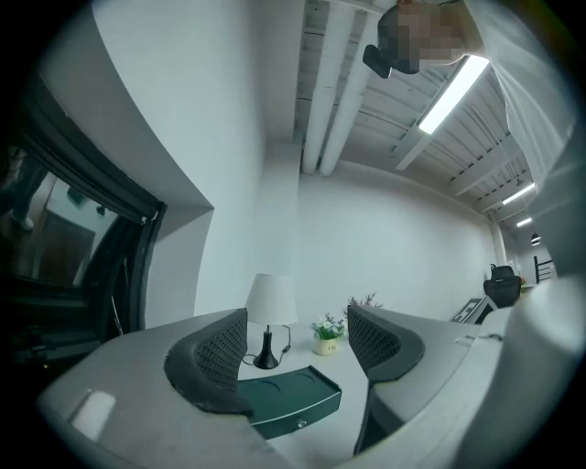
Does pixel (357,244) appear closer to the camera than pixel (168,196) in this picture? (yes/no)
No.
Work out how far pixel (237,191) is from the camera's viewpoint. Answer in centimeters. Just the number.
76
Which has the larger distance to the camera, pixel (357,276) or pixel (350,352)?
pixel (357,276)
At what distance from the camera does pixel (282,169) appear (centimeters)? Just the number.
133
What's the distance to pixel (302,261) from the camera position (centimeters)? Just the number.
127
